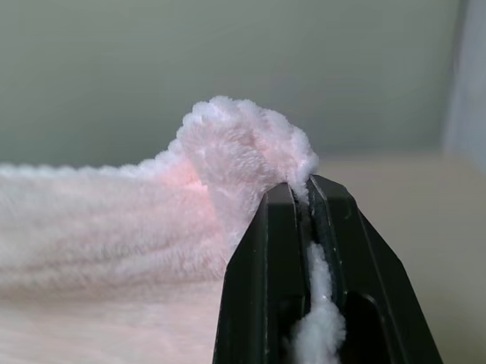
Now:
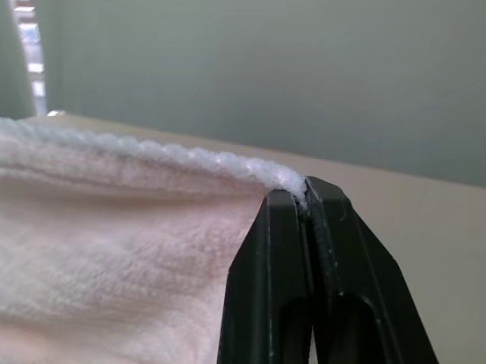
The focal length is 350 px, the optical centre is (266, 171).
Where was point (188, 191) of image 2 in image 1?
moved
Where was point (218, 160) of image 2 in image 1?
moved
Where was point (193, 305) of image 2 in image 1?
moved
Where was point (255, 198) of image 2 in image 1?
moved
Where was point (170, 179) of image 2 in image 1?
moved
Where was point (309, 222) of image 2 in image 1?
on the gripper
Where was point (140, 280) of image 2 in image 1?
moved
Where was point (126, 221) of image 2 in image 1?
moved
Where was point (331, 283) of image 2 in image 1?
on the gripper
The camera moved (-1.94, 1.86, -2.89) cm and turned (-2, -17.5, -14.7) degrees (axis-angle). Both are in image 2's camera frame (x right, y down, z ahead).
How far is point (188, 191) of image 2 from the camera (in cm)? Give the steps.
Match in image 1: it moved, so can't triangulate
Estimated depth: about 9.8 cm
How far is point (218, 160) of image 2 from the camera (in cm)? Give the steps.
Match in image 1: it moved, so can't triangulate
Estimated depth: about 9.4 cm
